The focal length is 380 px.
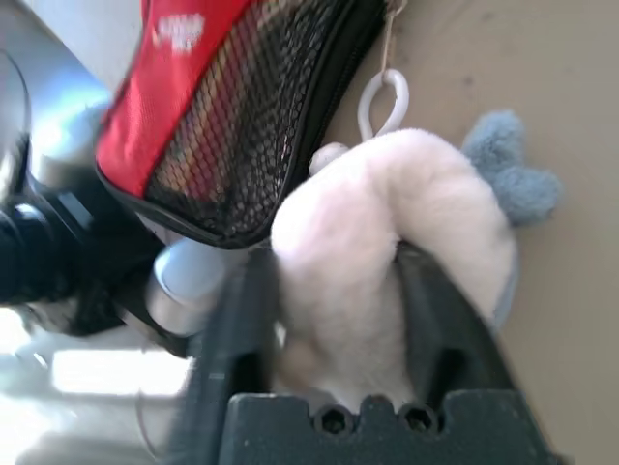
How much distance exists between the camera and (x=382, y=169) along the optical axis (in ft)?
0.488

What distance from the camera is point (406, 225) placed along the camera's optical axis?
0.497 feet

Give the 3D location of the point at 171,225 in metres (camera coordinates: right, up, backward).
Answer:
(-0.059, 0.003, -0.170)

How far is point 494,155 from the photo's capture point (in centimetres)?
13.7

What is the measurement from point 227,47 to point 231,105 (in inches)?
0.89

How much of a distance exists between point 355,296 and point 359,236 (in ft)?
0.072

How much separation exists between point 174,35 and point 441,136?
0.406 ft

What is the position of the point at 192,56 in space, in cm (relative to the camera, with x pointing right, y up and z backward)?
(-4.8, 7.5, -16.2)

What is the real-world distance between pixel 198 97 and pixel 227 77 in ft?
0.051

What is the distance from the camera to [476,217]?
0.145 m

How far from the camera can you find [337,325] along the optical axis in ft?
0.467

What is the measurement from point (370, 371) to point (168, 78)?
0.151 metres

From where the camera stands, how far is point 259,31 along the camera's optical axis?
0.151 m

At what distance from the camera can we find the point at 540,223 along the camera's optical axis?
0.134m

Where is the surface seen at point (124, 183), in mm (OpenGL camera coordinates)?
(-85, 23, -178)

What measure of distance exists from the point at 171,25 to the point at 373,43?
9.1 cm

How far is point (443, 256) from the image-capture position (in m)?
0.150

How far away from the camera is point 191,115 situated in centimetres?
16.4
